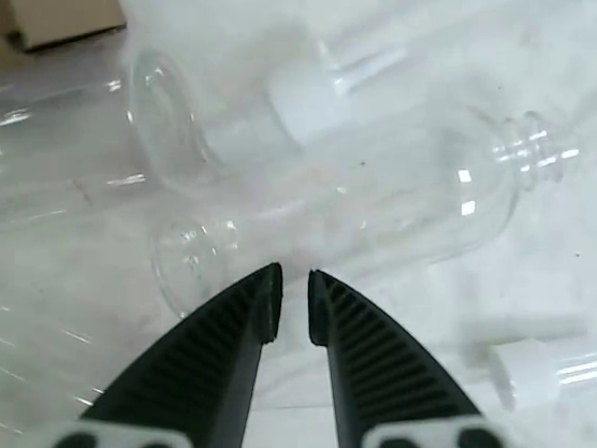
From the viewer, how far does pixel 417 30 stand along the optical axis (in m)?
0.133

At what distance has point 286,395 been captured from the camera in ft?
0.627

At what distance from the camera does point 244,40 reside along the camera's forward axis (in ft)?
0.448

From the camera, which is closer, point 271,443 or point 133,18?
point 133,18

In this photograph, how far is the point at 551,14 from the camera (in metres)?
0.130

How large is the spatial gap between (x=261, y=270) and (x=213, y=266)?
0.032 meters

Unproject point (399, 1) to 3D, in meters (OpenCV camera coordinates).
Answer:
(0.027, -0.060, 0.130)

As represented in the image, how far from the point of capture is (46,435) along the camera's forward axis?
0.249ft

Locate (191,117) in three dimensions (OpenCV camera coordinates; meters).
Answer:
(-0.032, -0.031, 0.146)

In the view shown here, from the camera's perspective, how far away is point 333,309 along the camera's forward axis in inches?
4.82

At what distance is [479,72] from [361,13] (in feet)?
0.123

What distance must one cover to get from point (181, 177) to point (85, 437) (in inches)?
3.58

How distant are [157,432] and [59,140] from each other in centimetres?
10.6

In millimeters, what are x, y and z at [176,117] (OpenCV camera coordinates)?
(-36, -32, 146)

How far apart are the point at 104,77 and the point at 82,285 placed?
0.072m

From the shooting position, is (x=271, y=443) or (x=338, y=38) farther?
(x=271, y=443)

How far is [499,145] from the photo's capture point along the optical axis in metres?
0.145

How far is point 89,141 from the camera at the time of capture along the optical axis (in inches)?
5.90

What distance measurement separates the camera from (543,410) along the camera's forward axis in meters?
0.189

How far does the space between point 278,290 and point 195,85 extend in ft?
0.211
